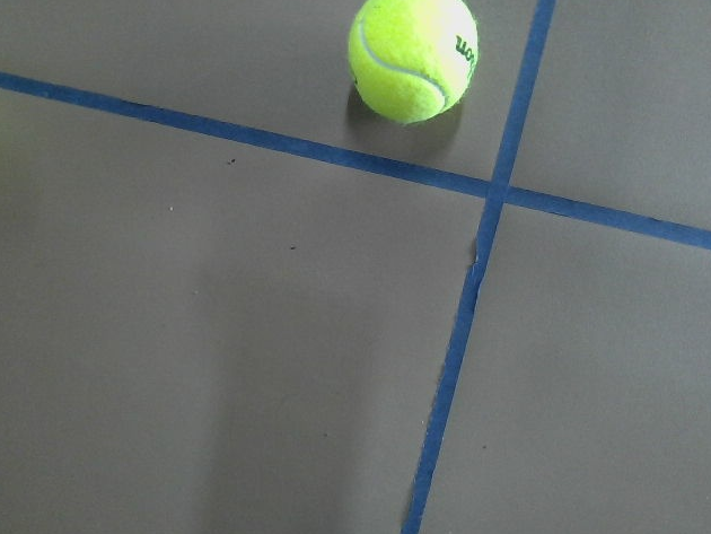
- how far away is the point at column 378, row 239 from the camera in this shot
A) 0.203 m
B) 0.311 m
- B) 0.311 m
- what depth is the point at column 700, row 200 at
A) 0.094 m
B) 0.291 m
C) 0.511 m
D) 0.166 m
- B) 0.291 m
- What distance is the point at column 273, row 61 from the camera at?
A) 0.316 m
B) 0.442 m
- A) 0.316 m
- How far from the camera would you say the point at column 515, row 186 is?
A) 0.302 m
B) 0.170 m
- A) 0.302 m
- Can you tell how far the point at column 588, row 457 is from the camera?
A) 0.174 m
B) 0.301 m
- B) 0.301 m
- Please tell me the depth of the point at column 607, row 123 as seen from the camera.
A) 0.196 m
B) 0.445 m
C) 0.670 m
D) 0.295 m
- D) 0.295 m
